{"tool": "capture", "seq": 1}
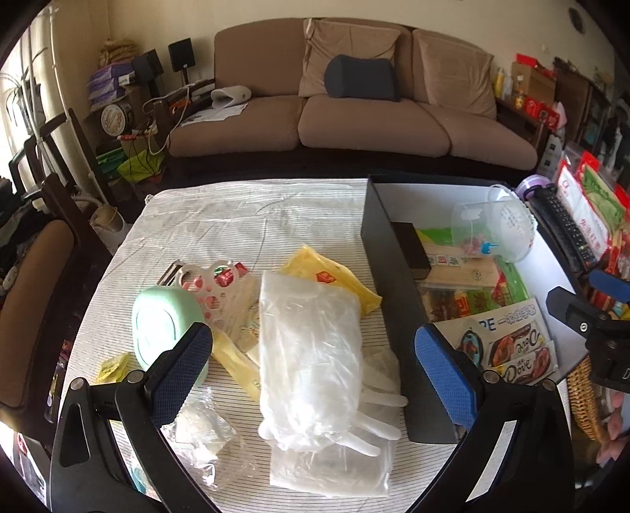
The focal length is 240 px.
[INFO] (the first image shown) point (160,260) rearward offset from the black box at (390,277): 0.120 m.
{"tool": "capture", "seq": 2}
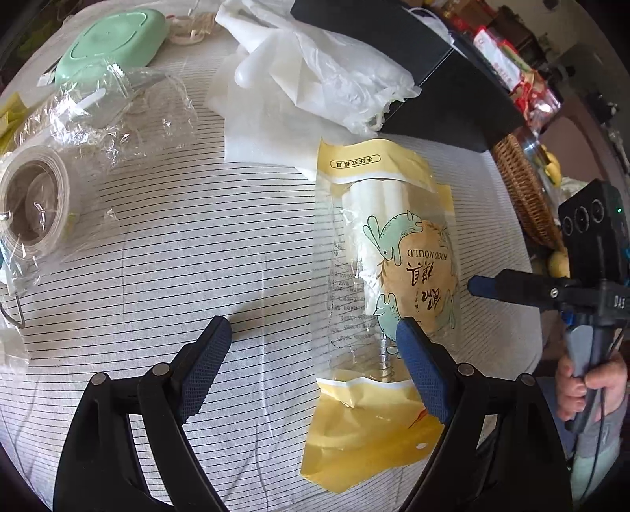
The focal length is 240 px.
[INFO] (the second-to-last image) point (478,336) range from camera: 0.244 m.
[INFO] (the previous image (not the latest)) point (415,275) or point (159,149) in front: Point (415,275).
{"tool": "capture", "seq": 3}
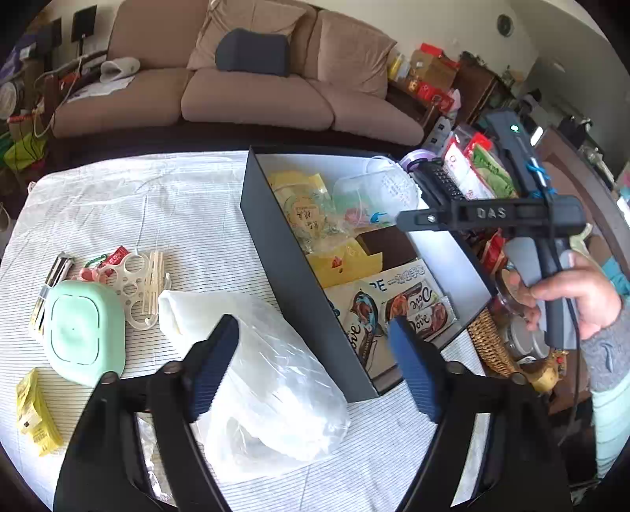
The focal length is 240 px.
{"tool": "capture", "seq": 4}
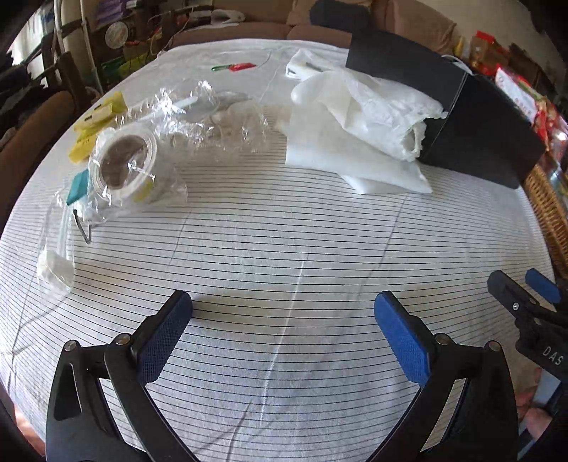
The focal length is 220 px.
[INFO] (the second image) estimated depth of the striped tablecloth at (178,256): 0.117 m.
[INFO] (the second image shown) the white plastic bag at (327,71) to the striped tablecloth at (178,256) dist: 0.147 m.
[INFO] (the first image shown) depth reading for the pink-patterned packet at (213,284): 0.304 m.
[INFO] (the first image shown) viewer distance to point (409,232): 0.360 m.
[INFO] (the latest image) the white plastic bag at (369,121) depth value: 0.151 m.
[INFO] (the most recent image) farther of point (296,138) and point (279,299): Point (296,138).
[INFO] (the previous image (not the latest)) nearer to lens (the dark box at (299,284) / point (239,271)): The dark box at (299,284).
